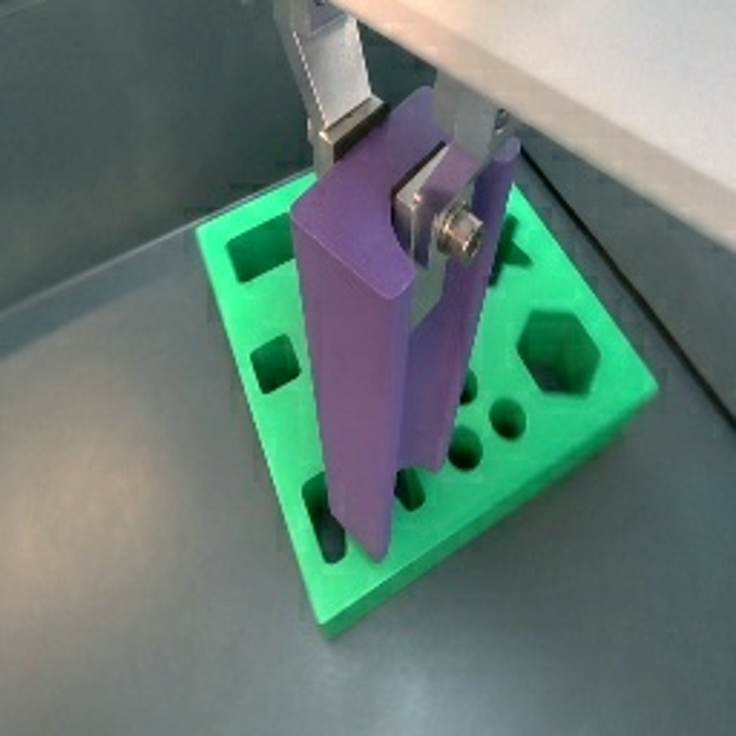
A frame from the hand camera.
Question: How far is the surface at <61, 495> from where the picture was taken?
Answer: 0.302 metres.

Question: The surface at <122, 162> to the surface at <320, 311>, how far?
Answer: 0.298 metres.

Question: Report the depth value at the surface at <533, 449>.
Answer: 0.258 metres.

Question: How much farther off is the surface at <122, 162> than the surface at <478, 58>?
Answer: 0.274 metres.

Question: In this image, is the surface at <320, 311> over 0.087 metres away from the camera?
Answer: Yes.

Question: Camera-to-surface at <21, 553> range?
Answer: 0.287 metres.

